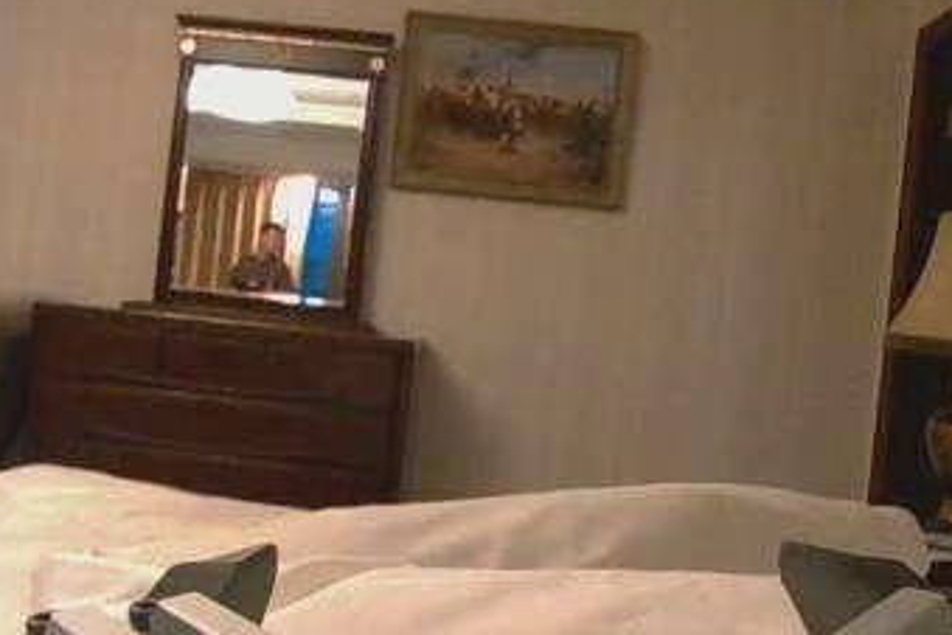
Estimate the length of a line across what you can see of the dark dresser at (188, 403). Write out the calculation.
Real span ≈ 108.6 cm
Edge pixels: (33, 389), (402, 423)
Apparent span = √((402 - 33)² + (423 - 389)²) = 371 px
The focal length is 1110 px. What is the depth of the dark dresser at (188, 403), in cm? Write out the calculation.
Distance from the camera = focal length × real span / apparent span = 1110 × 108.6 / 371 = 324.9 cm
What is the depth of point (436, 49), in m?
3.672
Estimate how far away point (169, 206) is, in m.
3.648
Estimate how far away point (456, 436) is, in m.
3.671
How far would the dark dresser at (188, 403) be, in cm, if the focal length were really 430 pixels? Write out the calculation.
Distance from the camera = focal length × real span / apparent span = 430 × 108.6 / 371 = 125.9 cm
